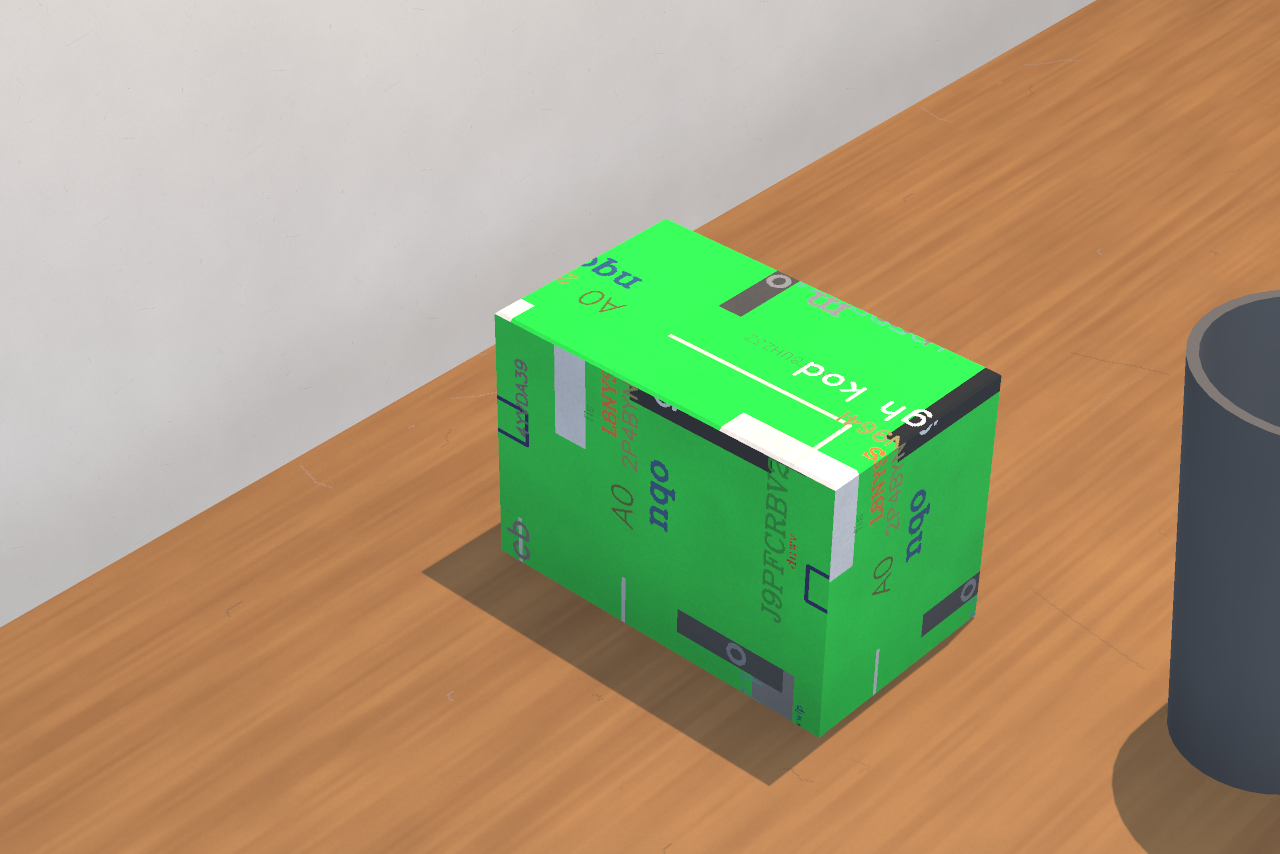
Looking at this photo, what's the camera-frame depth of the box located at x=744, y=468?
Roughly 61.6 cm from the viewpoint.
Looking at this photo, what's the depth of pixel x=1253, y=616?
Roughly 59.3 cm from the viewpoint.
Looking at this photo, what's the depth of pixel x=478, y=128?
Roughly 79.5 cm from the viewpoint.
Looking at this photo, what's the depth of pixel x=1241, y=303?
Roughly 60.3 cm from the viewpoint.
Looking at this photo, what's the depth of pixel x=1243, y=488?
Roughly 57.3 cm from the viewpoint.
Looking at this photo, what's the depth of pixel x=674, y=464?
Roughly 63.4 cm from the viewpoint.
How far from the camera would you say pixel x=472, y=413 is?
Estimated at 76.1 cm.
